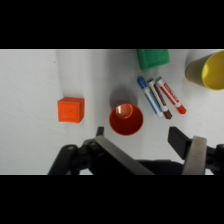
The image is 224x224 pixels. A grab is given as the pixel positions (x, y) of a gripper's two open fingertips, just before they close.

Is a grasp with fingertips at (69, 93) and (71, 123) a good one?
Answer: Yes

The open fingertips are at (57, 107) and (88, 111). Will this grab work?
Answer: Yes

